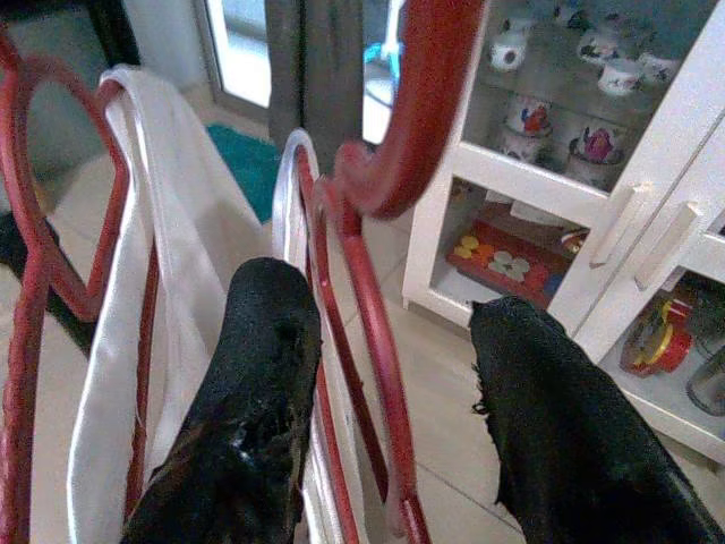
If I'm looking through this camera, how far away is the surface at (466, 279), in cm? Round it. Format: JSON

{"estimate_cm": 104}

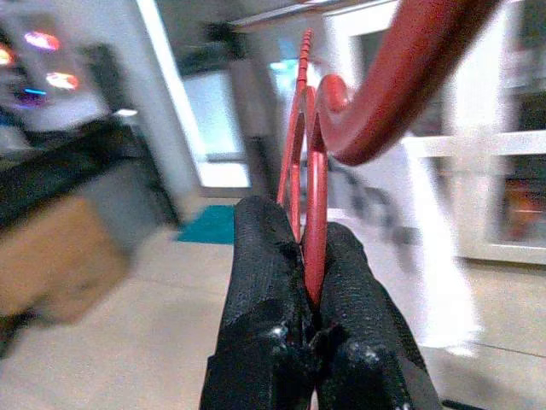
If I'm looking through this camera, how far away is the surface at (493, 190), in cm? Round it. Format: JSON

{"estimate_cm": 101}

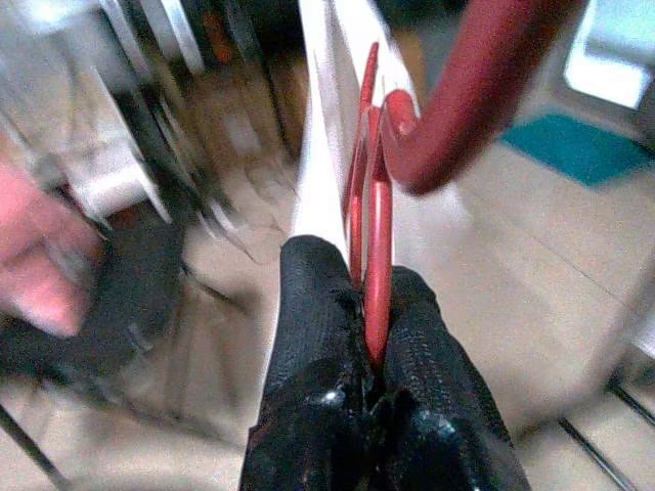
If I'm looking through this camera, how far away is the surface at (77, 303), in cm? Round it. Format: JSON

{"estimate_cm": 82}

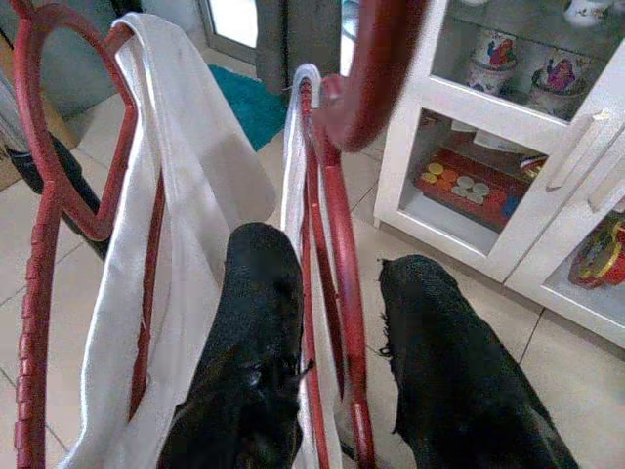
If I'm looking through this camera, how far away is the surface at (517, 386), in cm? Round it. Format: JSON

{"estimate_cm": 6}

